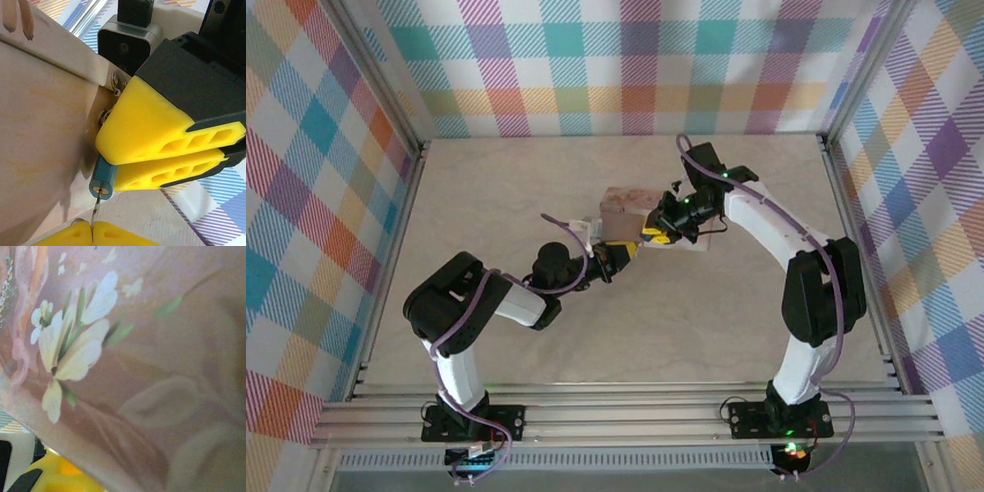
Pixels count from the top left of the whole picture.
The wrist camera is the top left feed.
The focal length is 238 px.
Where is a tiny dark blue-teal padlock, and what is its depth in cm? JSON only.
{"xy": [103, 181], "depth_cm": 10.1}
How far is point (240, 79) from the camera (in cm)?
10.5
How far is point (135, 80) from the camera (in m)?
0.103
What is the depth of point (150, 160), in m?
0.110
